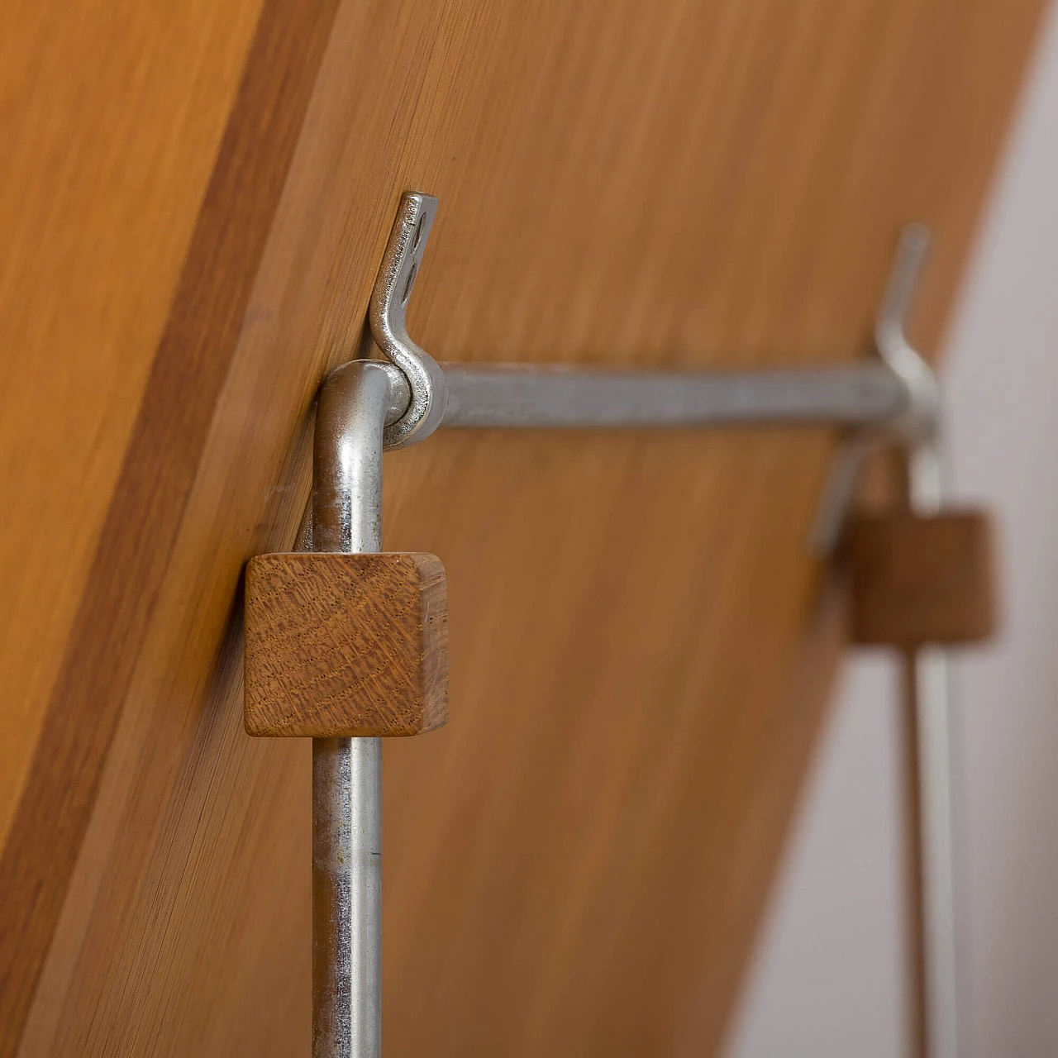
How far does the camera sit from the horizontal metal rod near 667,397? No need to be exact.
16 inches.
